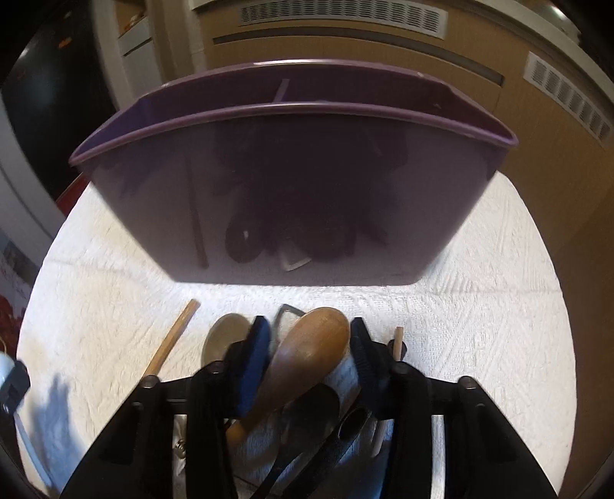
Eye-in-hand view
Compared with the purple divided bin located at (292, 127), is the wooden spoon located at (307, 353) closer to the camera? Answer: No
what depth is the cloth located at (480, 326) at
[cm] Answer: The camera is 12 centimetres from the cloth located at (480, 326).
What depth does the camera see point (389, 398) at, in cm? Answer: About 7 centimetres.
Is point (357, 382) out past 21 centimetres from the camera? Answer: No
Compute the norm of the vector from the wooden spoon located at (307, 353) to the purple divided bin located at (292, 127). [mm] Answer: Looks like 87 millimetres.
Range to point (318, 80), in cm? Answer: That's 10 centimetres.
